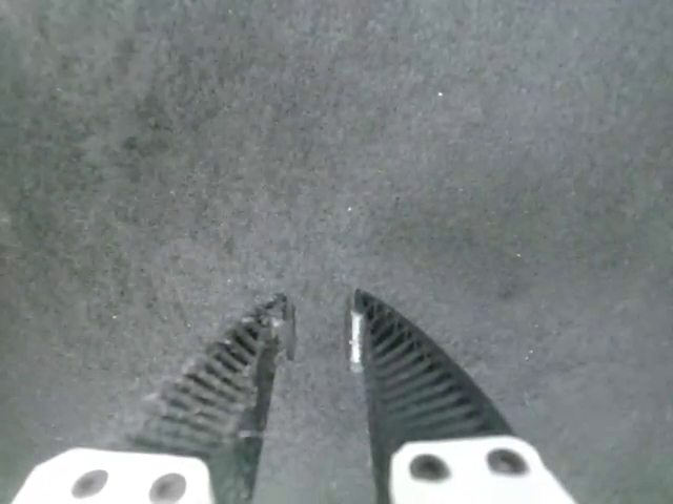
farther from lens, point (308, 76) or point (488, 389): Point (488, 389)
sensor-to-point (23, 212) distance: 15 centimeters
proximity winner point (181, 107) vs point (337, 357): Point (181, 107)
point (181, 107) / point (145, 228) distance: 4 centimeters
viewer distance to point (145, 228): 15 centimeters
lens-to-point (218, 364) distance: 10 centimeters
